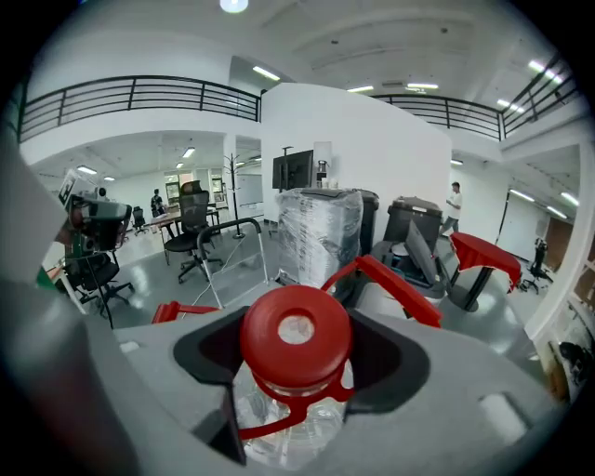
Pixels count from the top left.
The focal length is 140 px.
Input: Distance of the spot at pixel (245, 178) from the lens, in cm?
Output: About 356.9 cm from the camera.
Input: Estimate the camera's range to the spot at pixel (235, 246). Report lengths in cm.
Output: The spot at pixel (235, 246) sits about 249.8 cm away.
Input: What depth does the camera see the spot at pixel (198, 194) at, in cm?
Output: About 157.5 cm from the camera.
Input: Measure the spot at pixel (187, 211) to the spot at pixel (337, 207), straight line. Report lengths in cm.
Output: Straight line: 191.0 cm.
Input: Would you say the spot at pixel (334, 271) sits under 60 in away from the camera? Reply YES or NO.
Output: YES
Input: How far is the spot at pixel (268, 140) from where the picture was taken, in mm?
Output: Maybe 3019 mm.
